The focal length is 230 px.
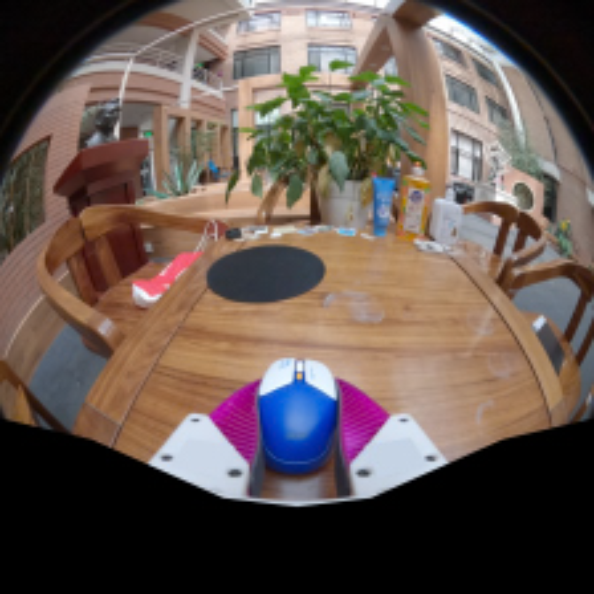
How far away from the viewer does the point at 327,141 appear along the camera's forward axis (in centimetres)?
80.5

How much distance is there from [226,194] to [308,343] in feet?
3.128

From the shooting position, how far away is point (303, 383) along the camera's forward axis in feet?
0.445

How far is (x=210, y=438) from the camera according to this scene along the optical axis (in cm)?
8.2

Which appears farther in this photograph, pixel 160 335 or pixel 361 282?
pixel 361 282

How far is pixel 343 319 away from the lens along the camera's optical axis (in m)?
0.302

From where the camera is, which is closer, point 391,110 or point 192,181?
point 391,110

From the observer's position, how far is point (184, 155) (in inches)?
172.60

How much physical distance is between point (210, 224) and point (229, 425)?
80.5cm

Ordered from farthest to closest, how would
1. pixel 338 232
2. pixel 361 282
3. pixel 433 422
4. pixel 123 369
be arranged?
pixel 338 232, pixel 361 282, pixel 123 369, pixel 433 422

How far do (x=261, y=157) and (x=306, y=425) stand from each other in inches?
46.63

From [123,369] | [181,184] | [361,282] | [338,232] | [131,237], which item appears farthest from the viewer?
[181,184]

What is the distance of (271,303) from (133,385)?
22.0 cm

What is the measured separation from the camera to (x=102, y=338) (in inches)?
11.76

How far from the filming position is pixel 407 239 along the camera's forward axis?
56.4cm

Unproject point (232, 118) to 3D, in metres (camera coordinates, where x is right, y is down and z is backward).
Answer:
(-2.031, -5.544, -5.373)

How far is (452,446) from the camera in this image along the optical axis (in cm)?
13.9

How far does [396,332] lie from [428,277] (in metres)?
0.191

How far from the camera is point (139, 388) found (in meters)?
0.198

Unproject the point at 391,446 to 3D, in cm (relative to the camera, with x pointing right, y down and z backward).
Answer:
(3.9, 6.3, -7.5)

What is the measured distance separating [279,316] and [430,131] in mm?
1737

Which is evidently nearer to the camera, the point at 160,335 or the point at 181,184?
the point at 160,335

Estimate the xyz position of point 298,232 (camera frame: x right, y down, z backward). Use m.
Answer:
(0.003, -0.169, -0.596)
